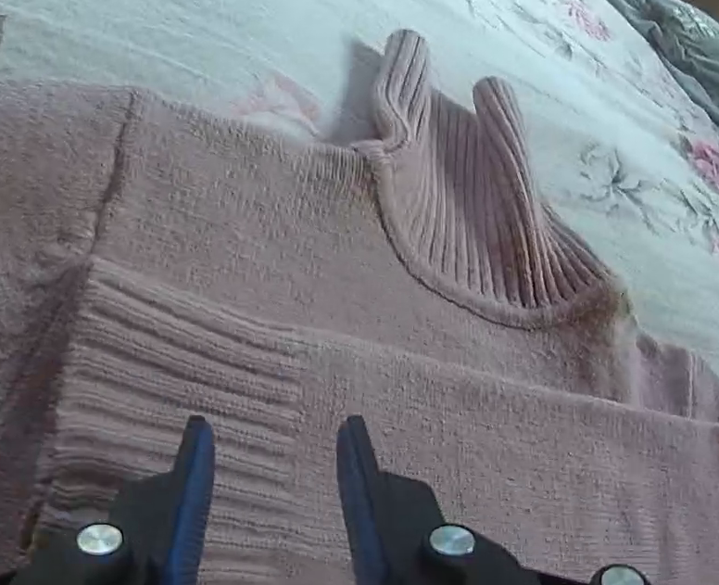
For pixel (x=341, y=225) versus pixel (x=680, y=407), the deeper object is pixel (x=680, y=407).
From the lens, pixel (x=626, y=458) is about 253 millimetres away.
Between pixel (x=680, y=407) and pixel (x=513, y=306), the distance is 134 millimetres.
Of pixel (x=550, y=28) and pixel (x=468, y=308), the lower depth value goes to pixel (x=468, y=308).
